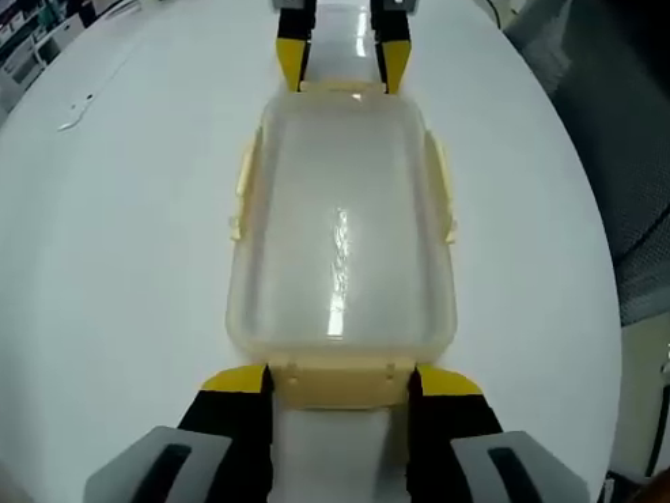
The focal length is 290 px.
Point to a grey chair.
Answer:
(653, 191)

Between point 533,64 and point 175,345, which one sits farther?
point 533,64

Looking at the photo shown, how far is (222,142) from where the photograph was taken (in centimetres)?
19.1

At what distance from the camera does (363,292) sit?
0.139 metres

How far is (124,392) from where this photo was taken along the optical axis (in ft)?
0.417

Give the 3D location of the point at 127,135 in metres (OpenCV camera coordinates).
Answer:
(-0.198, -0.106, 0.203)

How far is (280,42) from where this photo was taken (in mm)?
148

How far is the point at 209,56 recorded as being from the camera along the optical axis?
0.800 feet

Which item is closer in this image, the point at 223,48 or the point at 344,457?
the point at 344,457

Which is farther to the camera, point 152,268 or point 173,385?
point 152,268

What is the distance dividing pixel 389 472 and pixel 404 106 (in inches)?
9.03

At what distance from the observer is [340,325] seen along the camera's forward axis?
0.133m

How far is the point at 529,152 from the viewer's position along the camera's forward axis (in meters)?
0.188

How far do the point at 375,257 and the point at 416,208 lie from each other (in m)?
0.037

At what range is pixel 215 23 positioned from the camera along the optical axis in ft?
0.935

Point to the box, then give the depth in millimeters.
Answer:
(340, 238), 149 millimeters

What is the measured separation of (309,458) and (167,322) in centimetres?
10.8

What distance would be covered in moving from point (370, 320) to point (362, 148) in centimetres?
10.2

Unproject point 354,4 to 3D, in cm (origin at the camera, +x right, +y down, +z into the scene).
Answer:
(2.5, -34.3, 29.2)
